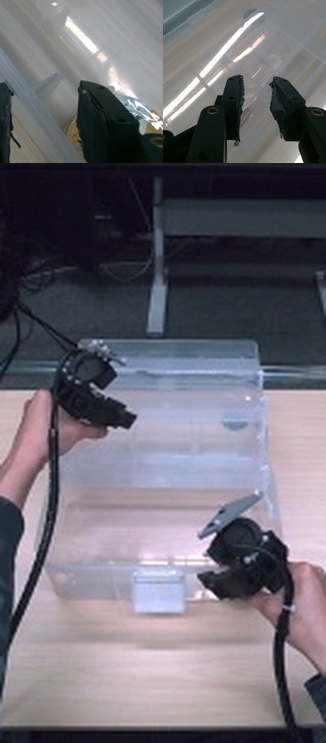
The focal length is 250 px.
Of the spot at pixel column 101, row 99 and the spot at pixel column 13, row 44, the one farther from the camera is the spot at pixel column 13, row 44.
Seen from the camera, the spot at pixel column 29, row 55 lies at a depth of 19 centimetres.
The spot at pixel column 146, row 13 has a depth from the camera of 23 centimetres.
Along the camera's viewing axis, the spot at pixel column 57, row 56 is 20 centimetres out.
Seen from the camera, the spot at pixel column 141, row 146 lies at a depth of 8 centimetres.
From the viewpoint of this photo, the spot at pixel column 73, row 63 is 20 centimetres away.
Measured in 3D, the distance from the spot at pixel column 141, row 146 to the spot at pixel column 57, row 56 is 14 centimetres.
